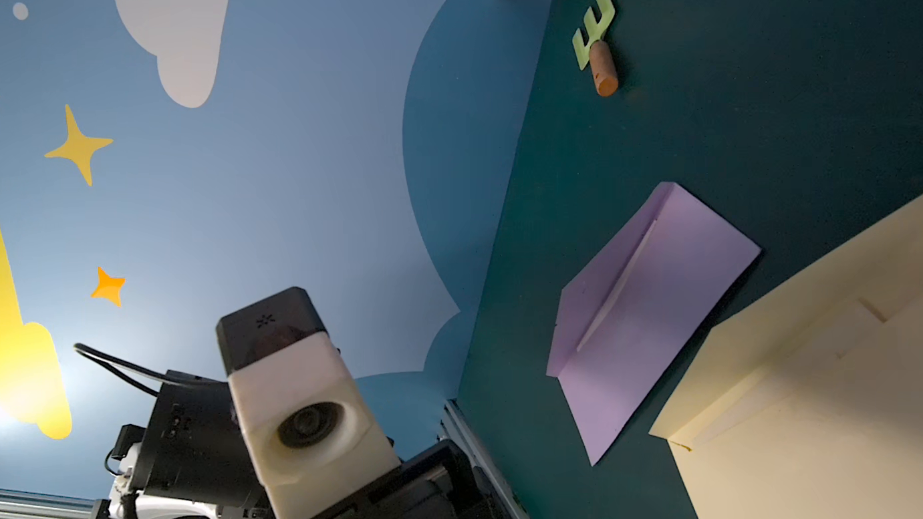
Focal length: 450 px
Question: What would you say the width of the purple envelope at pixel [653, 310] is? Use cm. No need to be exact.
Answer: Approx. 11 centimetres

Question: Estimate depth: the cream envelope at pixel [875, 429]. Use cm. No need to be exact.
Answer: Approx. 22 centimetres

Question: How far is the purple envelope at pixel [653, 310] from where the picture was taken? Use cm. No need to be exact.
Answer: Approx. 38 centimetres

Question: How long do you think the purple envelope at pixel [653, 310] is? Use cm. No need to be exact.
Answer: Approx. 21 centimetres

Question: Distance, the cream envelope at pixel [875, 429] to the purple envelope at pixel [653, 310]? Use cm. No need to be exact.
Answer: Approx. 17 centimetres

